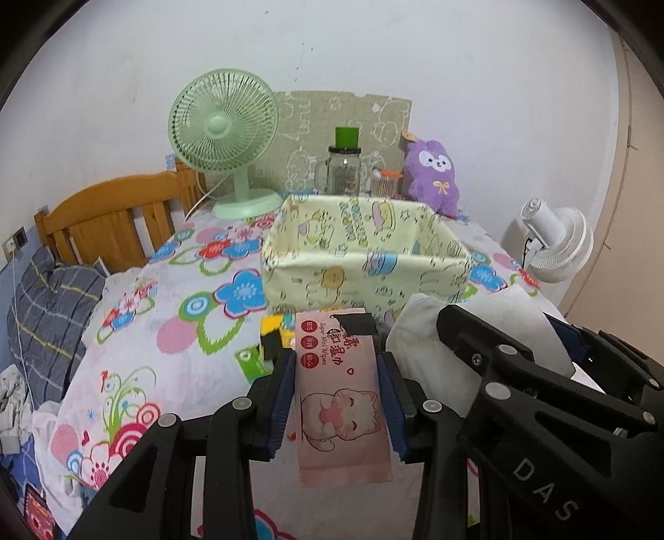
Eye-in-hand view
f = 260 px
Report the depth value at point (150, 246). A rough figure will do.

approx. 70 cm

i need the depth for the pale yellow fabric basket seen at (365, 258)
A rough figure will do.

approx. 21 cm

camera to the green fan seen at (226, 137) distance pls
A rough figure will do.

approx. 37 cm

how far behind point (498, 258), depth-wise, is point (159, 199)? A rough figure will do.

approx. 17 cm

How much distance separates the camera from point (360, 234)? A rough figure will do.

approx. 35 cm

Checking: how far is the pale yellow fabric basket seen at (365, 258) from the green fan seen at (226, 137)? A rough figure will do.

approx. 37 cm

